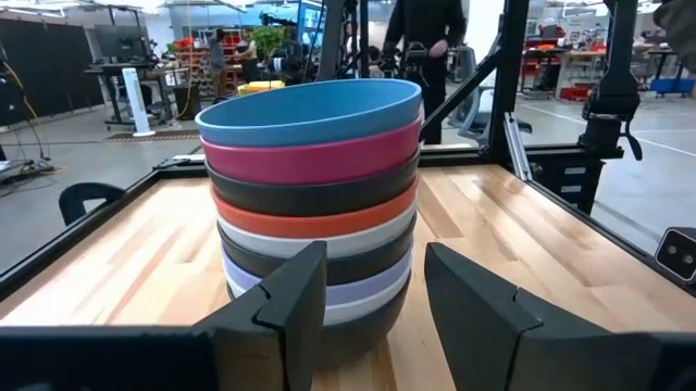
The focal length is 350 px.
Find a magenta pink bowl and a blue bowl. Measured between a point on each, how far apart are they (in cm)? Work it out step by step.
Magenta pink bowl: pixel (344, 161), depth: about 18.6 cm
Blue bowl: pixel (373, 99), depth: about 29.1 cm
Difference across the image: about 6.6 cm
Depth difference = 29.1 - 18.6 = 10.5 cm
Straight-line distance = sqrt(difference across the image^2 + depth difference^2) = sqrt(6.6^2 + 10.5^2) = 12.4 cm
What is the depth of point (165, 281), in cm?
40.9
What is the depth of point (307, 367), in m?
0.08
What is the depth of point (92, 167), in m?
3.59
